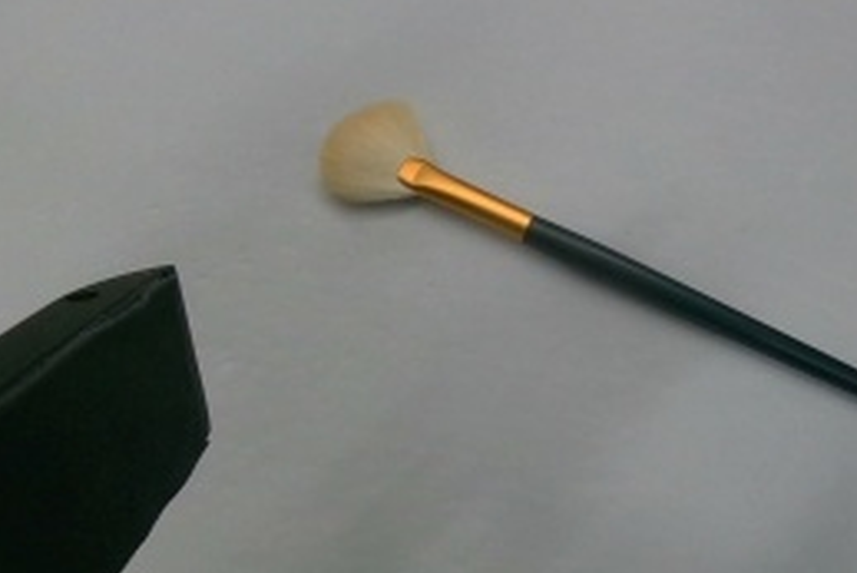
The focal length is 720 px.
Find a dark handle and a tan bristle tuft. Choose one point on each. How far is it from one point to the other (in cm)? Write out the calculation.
Dark handle: pixel (570, 250), depth ≈ 17.6 cm
Tan bristle tuft: pixel (378, 137), depth ≈ 18.3 cm
Gap in the image plane ≈ 5.7 cm
Depth gap = 18.3 − 17.6 = 0.7 cm
Distance = √(gap in the image plane² + depth gap²) = √(5.7² + 0.7²) = 5.7 cm
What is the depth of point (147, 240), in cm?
17.8
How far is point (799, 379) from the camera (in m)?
0.173
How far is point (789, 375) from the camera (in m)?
0.173
